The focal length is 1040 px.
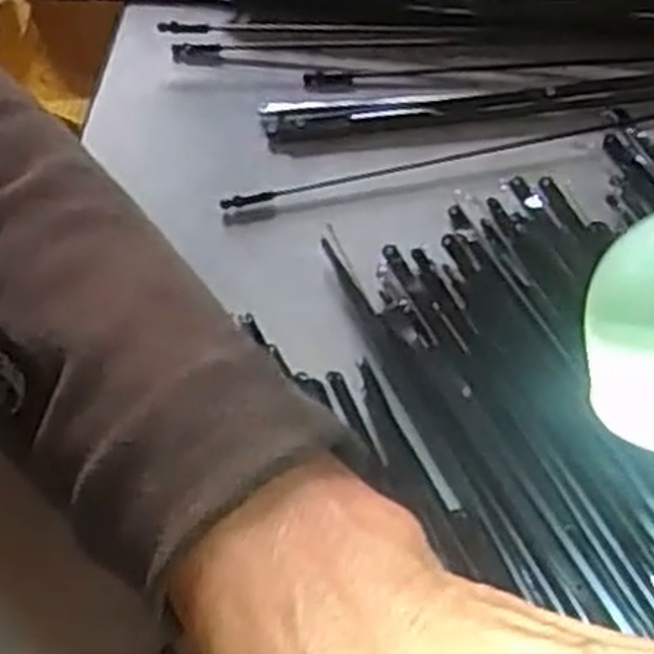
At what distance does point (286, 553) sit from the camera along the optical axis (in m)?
0.205

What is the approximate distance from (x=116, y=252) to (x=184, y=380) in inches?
1.53

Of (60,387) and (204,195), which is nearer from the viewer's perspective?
(60,387)

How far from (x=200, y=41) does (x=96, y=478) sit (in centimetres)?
19.4

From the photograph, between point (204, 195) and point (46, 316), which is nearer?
point (46, 316)

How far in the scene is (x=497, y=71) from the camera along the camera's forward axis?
1.147 ft

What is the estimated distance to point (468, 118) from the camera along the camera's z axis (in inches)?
13.46

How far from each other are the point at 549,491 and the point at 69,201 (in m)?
0.147

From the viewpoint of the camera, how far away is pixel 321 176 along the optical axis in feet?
1.106

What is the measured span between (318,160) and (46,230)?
125 mm

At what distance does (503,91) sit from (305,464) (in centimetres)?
18.0

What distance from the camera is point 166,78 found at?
14.01 inches

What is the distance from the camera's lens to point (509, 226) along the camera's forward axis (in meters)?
0.318

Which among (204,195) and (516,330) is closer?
(516,330)

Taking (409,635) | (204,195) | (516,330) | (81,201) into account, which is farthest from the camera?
(204,195)

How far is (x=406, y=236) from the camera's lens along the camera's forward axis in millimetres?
325

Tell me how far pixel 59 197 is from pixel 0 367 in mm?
42

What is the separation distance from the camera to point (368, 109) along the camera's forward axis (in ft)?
1.135

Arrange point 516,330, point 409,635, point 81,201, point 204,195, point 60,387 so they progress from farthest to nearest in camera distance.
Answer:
point 204,195, point 516,330, point 81,201, point 60,387, point 409,635

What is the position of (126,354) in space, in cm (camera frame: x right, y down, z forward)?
(-4.1, 0.5, 22.0)

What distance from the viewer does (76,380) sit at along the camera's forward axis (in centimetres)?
22.0

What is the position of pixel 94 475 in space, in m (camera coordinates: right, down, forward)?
(-0.046, 0.029, 0.213)

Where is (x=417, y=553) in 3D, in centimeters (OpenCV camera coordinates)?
(1.8, 4.5, 21.3)
